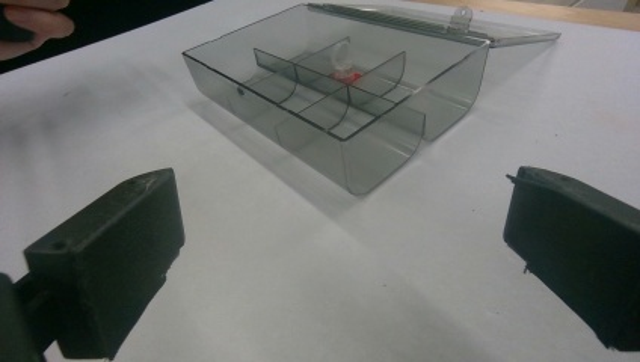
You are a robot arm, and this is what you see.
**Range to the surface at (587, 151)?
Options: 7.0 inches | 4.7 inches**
7.0 inches

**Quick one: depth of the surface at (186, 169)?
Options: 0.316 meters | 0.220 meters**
0.220 meters

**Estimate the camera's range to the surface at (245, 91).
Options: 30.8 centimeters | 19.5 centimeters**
19.5 centimeters

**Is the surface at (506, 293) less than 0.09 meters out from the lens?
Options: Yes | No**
No

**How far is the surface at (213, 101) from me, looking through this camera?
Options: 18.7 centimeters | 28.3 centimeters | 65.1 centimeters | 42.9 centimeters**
28.3 centimeters

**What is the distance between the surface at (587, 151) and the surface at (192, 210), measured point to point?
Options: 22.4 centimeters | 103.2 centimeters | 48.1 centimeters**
22.4 centimeters

